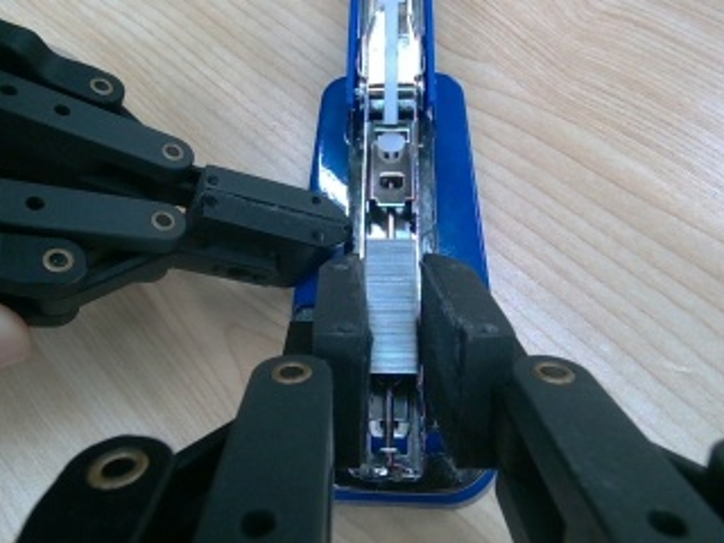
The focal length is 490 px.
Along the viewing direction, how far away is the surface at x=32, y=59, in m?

0.103 m

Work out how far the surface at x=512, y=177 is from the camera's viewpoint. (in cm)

16.3 cm

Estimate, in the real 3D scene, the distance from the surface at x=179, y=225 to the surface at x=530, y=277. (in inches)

4.0 in

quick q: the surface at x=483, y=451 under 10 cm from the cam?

yep

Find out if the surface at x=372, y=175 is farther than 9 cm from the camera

yep

